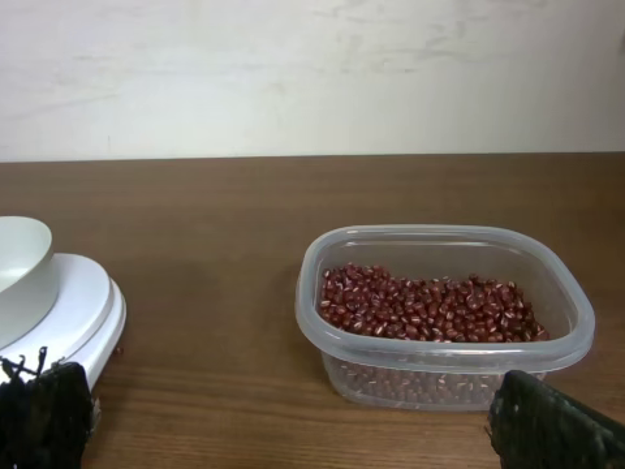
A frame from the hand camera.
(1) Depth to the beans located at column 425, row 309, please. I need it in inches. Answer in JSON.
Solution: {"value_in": 10.8}
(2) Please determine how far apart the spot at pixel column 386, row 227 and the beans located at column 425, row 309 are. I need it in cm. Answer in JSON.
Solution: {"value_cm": 6.5}
